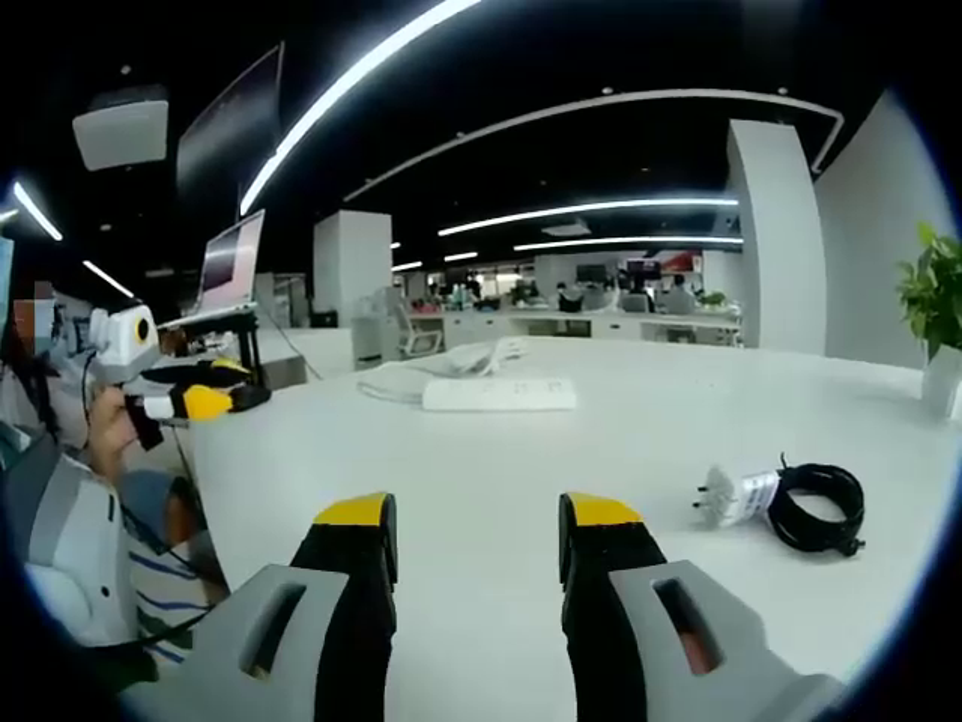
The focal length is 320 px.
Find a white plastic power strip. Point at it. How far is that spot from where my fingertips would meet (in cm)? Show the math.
Where the fingertips would meet: at (504, 490), depth ≈ 12.8 cm
White plastic power strip: at (445, 394), depth ≈ 43.2 cm
Forward = object depth - fingertip depth = 43.2 - 12.8 = 30.4 cm
Right of the fingertips ≈ -5.5 cm
Down from the fingertips ≈ -0.9 cm
Distance = sqrt(forward^2 + right^2 + down^2) = sqrt(30.4^2 + (-5.5)^2 + (-0.9)^2) = 30.9 cm
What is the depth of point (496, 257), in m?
5.426
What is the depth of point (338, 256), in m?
4.309
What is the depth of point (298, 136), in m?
2.016
